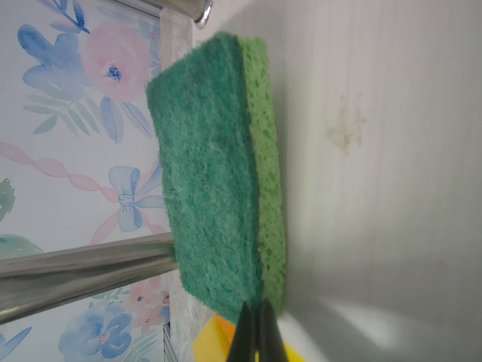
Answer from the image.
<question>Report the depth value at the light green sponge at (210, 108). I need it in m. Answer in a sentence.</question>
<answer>Seen from the camera, the light green sponge at (210, 108) lies at a depth of 0.080 metres.</answer>
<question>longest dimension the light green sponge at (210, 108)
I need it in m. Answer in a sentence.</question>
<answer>End to end, the light green sponge at (210, 108) spans about 0.109 metres.</answer>
